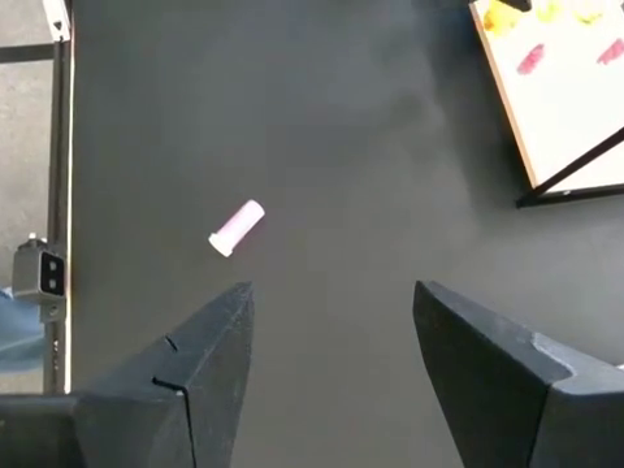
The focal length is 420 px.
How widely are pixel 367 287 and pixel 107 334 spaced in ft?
0.89

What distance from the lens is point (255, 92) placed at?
0.52 m

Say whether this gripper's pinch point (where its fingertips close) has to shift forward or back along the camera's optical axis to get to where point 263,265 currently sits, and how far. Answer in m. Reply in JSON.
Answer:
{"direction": "forward", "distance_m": 0.348}

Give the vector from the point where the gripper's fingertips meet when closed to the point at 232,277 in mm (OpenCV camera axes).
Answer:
(-93, 28, 341)

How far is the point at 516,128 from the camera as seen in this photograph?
49.1 cm

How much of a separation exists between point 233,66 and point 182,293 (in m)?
0.29

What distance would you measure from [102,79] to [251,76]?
18.3 centimetres

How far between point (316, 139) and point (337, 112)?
0.05 m

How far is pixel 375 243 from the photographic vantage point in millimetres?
475

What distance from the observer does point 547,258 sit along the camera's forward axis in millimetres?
488

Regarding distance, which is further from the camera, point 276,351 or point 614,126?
point 614,126

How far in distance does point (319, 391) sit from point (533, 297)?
0.26 meters

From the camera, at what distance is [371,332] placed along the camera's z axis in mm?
445

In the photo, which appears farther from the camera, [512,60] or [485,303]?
[512,60]

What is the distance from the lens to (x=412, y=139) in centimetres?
52.1

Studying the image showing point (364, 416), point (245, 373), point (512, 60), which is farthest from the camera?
point (512, 60)

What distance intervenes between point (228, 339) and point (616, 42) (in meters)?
0.60

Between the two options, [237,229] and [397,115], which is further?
[397,115]

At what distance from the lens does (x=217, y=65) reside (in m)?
0.53

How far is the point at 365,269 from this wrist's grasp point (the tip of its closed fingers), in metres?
0.36

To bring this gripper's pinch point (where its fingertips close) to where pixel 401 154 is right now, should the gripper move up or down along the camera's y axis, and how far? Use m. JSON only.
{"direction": "up", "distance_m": 0.114}

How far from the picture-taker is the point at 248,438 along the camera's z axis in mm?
404

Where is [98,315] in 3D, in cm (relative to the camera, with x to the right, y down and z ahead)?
(-21.8, 8.3, 42.7)

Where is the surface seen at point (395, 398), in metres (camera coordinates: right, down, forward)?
(0.084, 0.164, 0.426)

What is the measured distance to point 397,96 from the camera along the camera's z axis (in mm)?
539

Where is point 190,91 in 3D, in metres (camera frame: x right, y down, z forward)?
(-0.149, -0.175, 0.516)

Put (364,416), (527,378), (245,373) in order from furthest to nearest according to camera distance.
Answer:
1. (364,416)
2. (245,373)
3. (527,378)
